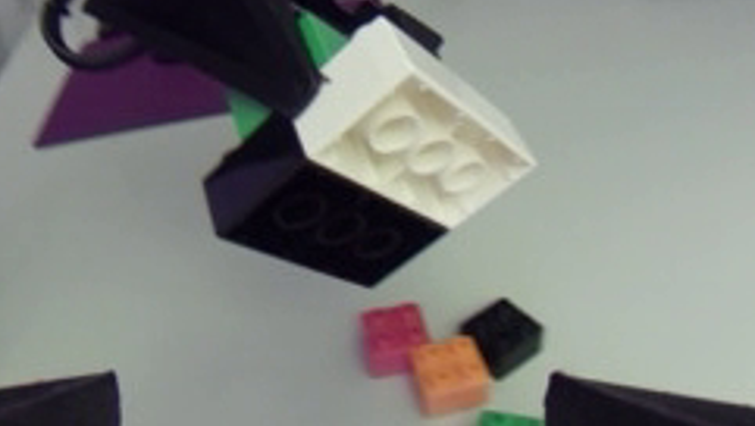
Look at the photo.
<question>teleop here, will the white brick fit between the pads at 8 centimetres open?</question>
<answer>yes</answer>
